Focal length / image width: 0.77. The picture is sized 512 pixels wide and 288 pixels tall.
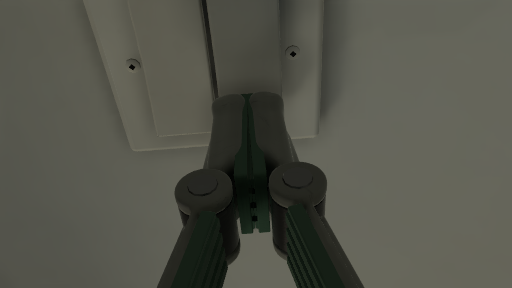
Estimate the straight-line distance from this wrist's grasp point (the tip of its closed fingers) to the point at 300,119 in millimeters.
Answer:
42

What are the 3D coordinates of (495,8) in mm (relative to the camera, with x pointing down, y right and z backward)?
(-53, 94, -155)

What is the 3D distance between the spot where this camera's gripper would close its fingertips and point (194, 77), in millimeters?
36

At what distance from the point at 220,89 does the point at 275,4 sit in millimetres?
38

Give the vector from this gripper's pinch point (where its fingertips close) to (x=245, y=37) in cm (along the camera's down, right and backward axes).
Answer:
(-3.8, -0.2, -0.7)

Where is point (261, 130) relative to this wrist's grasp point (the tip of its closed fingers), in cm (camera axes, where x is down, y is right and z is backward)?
(-0.4, 0.4, 1.7)

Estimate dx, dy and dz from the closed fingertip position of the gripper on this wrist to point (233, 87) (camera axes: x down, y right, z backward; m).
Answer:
(-0.021, -0.007, -0.016)

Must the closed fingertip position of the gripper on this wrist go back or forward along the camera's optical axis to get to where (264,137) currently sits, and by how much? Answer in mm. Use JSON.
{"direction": "back", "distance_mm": 20}

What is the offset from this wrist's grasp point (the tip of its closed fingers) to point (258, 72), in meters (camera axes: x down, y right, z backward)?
(-0.027, 0.003, -0.014)

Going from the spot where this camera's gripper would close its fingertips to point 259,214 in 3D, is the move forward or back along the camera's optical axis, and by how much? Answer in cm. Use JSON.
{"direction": "back", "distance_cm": 2.2}

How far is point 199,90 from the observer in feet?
0.501

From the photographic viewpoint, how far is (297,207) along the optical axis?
0.095 metres

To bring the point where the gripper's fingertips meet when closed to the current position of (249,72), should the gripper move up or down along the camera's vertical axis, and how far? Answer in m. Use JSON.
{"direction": "up", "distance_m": 0.027}

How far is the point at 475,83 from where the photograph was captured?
175mm

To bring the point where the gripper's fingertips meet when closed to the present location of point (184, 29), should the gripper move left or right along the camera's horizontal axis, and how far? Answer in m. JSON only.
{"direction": "left", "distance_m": 0.024}

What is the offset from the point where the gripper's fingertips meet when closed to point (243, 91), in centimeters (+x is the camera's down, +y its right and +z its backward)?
(-2.0, -0.3, -1.7)

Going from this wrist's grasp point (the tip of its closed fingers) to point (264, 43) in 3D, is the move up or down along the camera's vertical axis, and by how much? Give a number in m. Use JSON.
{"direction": "up", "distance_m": 0.036}

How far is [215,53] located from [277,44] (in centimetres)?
2.3

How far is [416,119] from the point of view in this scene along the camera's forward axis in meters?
0.185

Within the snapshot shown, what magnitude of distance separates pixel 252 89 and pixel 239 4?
0.105 ft
